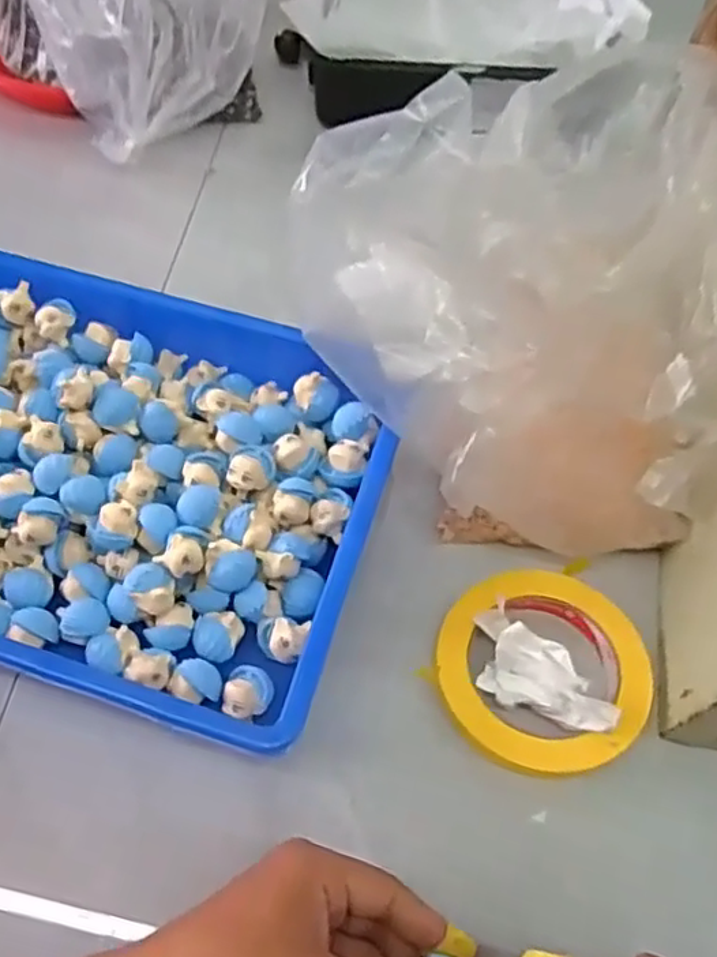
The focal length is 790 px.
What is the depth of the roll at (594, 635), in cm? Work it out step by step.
Opposite edges: (431, 673), (654, 673)
Physical size ≈ 12.3 cm
Size in pixels = 654 - 431 = 223 px
Distance from the camera = focal length × physical size / size in pixels = 790 × 12.3 / 223 = 43.6 cm
